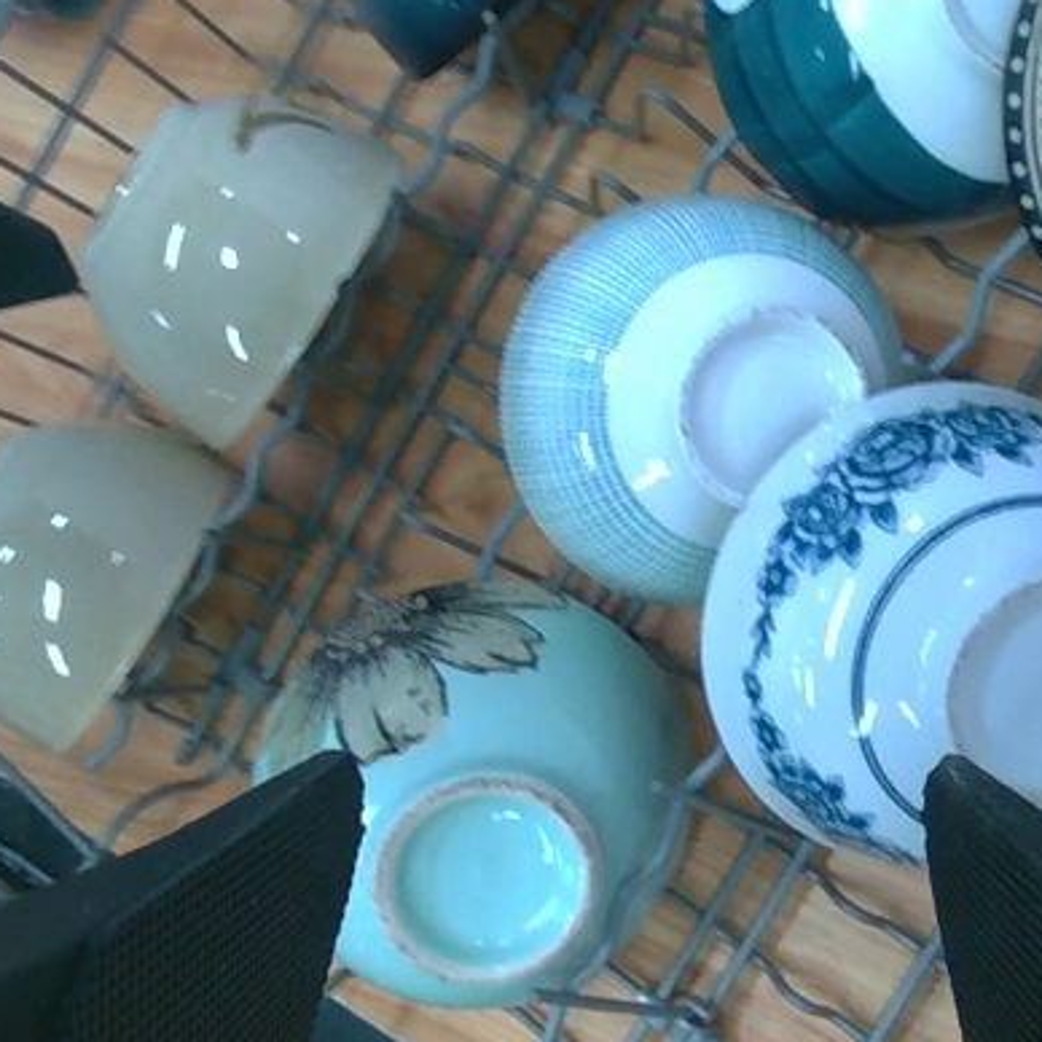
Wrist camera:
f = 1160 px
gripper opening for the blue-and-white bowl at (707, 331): 10 cm
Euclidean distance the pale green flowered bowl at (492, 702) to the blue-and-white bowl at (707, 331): 10 cm
